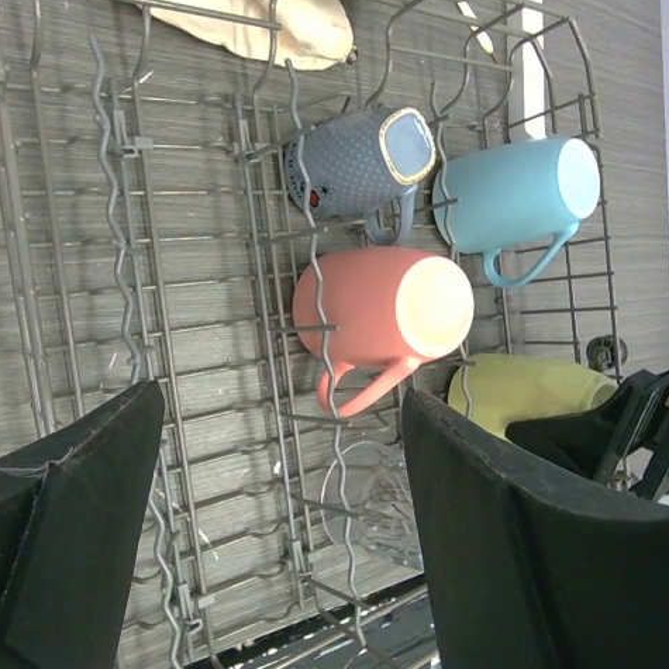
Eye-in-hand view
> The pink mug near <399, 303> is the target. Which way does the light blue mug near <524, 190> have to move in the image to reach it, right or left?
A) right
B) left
B
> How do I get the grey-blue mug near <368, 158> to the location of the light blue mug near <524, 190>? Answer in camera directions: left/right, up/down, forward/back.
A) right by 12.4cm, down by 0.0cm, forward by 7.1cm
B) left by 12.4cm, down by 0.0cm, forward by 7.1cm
A
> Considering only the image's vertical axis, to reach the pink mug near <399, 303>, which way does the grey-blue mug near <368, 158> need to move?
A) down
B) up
A
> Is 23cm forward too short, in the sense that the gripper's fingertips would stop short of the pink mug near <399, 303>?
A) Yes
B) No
B
